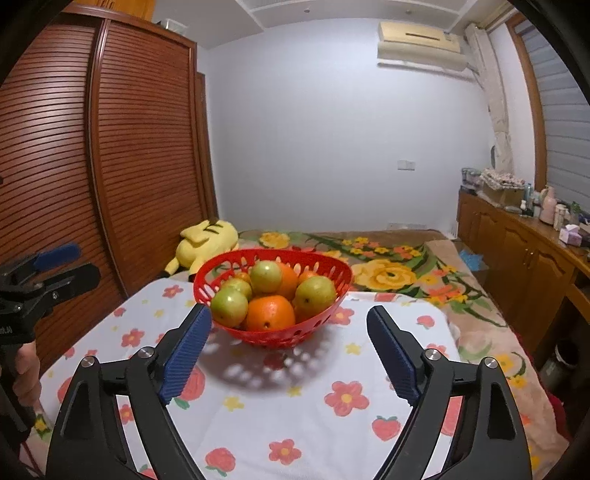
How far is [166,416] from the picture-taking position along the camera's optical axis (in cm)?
4.6

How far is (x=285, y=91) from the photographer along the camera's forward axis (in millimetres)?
1805

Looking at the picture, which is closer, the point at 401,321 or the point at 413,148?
the point at 401,321

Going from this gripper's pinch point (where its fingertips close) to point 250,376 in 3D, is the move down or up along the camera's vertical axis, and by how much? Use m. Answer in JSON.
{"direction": "down", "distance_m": 0.148}

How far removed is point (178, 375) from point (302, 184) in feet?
7.16

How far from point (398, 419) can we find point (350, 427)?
0.06 meters

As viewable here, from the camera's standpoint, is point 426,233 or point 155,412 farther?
point 426,233

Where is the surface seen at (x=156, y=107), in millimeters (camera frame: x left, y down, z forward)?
(667, -689, 845)

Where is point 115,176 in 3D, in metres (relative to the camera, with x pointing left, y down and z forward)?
(0.712, -0.280, 0.702)

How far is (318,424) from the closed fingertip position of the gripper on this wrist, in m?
0.19

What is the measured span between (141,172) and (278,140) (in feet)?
4.83

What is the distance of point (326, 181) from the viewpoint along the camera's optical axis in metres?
2.08

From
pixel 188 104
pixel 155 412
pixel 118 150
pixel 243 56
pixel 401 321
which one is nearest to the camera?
pixel 155 412

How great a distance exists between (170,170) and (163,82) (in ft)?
1.67

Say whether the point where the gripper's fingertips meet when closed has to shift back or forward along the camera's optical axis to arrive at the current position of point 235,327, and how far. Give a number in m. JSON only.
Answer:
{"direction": "forward", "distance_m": 0.159}

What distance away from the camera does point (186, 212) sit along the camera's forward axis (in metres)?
1.20

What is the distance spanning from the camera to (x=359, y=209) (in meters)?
2.12

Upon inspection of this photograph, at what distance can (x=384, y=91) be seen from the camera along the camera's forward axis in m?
1.59

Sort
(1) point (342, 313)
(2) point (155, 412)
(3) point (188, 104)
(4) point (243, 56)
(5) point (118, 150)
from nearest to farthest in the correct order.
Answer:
(2) point (155, 412) → (1) point (342, 313) → (5) point (118, 150) → (3) point (188, 104) → (4) point (243, 56)

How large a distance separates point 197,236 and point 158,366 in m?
1.11

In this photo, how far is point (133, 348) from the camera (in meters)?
0.31

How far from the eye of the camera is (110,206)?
69.2cm

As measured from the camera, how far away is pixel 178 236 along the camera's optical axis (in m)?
1.14

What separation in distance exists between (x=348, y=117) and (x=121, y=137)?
180.7 centimetres

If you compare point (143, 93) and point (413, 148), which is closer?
point (143, 93)

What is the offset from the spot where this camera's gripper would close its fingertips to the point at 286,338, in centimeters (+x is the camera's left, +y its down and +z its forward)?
(0.4, 7.8, 13.3)

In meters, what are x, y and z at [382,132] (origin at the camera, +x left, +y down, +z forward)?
(-0.857, -1.026, 1.765)
